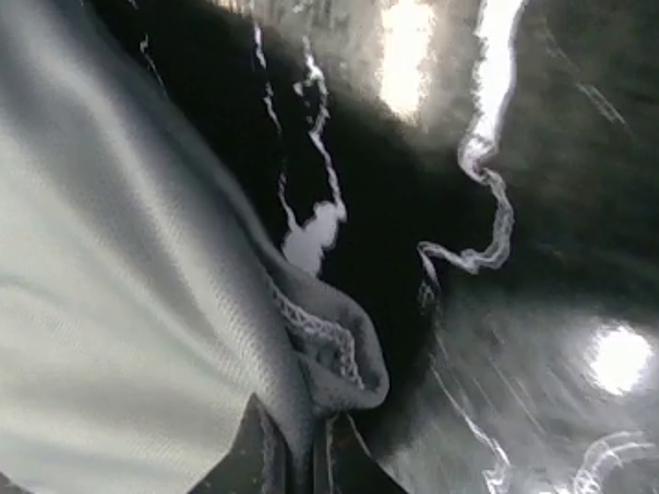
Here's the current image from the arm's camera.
<question>Quick sanity check: pixel column 63, row 491 more than 4 inches out from the camera? Reply YES or NO.</question>
<answer>YES</answer>
<question>What's the distance to pixel column 0, row 135 from the camera position? Reply in plain English.</question>
<answer>Roughly 7.0 inches.</answer>
<question>How far back from the lens is pixel column 268, row 273? Reply in plain English.</question>
<answer>The depth is 6.0 inches.</answer>
<question>How much distance separates the camera from pixel column 207, row 30? Reply in plain English.</question>
<answer>Looks like 6.5 inches.</answer>
<question>between pixel column 281, row 459 and pixel column 83, row 275 which is further from camera
Reply in plain English.</question>
<answer>It's pixel column 83, row 275.</answer>
<question>Pixel column 634, row 306 and pixel column 207, row 30: distance? Reply in plain English.</question>
<answer>~4.2 inches</answer>
